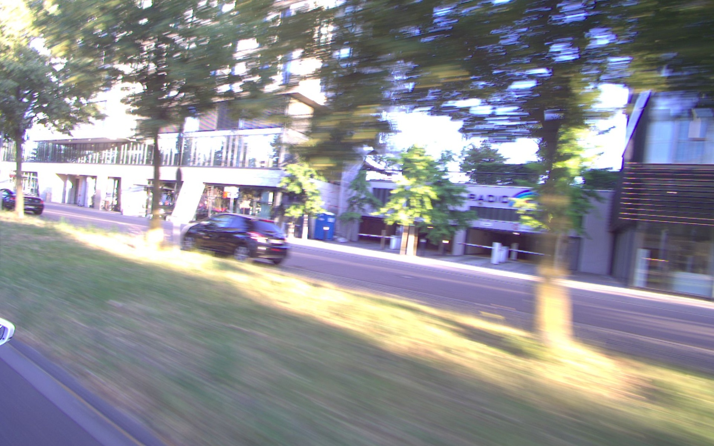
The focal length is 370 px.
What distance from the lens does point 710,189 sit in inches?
647

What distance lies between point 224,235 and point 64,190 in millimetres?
47778

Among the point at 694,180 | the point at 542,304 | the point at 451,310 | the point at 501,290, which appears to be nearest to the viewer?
the point at 542,304

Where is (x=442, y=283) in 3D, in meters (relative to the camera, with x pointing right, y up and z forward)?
(2.79, -1.60, 12.21)

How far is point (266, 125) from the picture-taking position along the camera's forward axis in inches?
221

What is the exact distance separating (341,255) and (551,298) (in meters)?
13.2

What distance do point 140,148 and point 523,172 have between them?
27804 millimetres

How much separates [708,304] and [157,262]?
18.0m

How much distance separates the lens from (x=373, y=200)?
29848mm

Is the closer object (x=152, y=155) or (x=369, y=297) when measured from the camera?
(x=369, y=297)

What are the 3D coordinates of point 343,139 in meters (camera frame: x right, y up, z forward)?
(-0.24, 1.40, 5.69)

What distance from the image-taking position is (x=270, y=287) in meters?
7.44

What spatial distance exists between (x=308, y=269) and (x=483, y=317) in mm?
6922

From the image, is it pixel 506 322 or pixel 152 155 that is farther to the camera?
pixel 152 155

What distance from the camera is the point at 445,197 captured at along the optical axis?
81.2 ft

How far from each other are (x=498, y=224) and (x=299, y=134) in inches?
971

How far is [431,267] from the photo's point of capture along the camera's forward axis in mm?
16641

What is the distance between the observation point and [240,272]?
8719 mm

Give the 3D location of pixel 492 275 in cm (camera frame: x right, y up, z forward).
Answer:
(579, -176, 1583)

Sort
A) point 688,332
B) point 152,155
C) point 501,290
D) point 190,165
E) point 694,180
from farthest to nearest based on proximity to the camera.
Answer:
1. point 190,165
2. point 694,180
3. point 501,290
4. point 152,155
5. point 688,332

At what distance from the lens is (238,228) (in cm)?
1122

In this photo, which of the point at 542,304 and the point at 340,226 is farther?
the point at 340,226

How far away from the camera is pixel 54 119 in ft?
46.7
